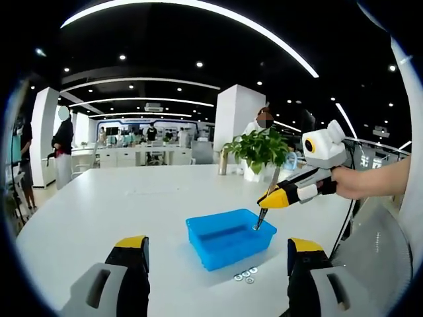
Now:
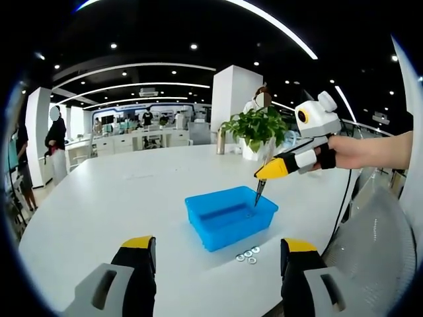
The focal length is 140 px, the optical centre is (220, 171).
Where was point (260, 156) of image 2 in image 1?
[261, 178]
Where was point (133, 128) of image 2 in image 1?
[136, 142]
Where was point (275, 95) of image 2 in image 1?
[277, 115]
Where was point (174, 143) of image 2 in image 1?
[177, 161]
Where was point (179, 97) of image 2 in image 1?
[183, 114]
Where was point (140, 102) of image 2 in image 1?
[145, 117]
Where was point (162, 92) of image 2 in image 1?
[167, 108]
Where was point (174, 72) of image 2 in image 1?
[179, 89]
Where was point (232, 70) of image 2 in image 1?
[236, 89]
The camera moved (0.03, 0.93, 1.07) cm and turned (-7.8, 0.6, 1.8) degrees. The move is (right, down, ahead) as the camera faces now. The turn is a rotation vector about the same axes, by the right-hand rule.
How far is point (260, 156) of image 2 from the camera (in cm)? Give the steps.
In image 1: (261, 178)
Lens distortion: small
Corrected for the turn = (261, 178) rotated by (7.8, -0.6, -1.8) degrees = (259, 158)
Parallax in y = 158 - 156 = 2 px, too small to triangulate
Depth ≈ 81.2 cm
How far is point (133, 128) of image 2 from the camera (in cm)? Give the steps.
In image 1: (136, 142)
Lens distortion: too large to triangulate
Depth ≈ 404.8 cm
